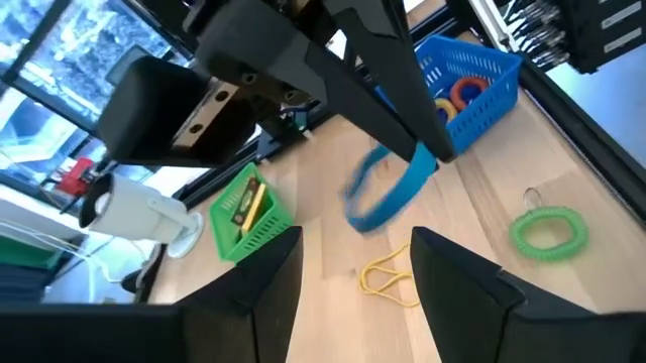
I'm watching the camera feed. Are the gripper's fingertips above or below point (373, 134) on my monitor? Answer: below
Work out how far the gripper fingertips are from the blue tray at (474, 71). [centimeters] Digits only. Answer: 36.5
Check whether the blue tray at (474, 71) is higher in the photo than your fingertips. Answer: yes
